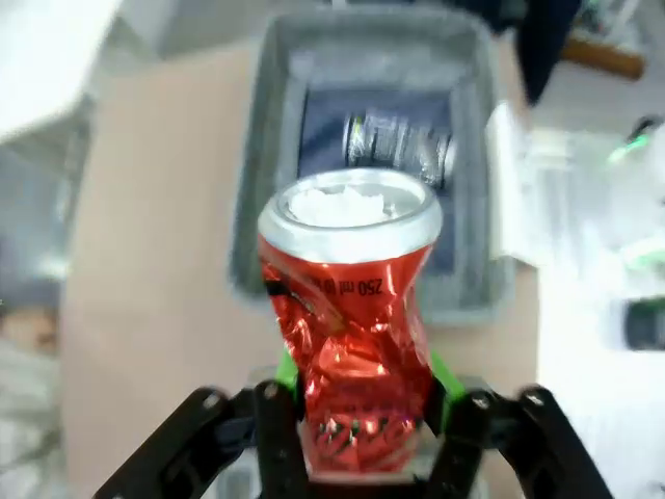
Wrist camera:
How far does the camera sit from the point at (x=409, y=385)?

About 11.1 cm.

Find the distance between the point at (x=441, y=35) and the red can @ (x=352, y=333).

About 39.9 cm.

Tell me how far into the scene the red can @ (x=352, y=333) sits, measured from the camera.

About 10.5 cm.

Looking at this photo, what's the depth of the point at (x=402, y=64)?

About 40.3 cm.

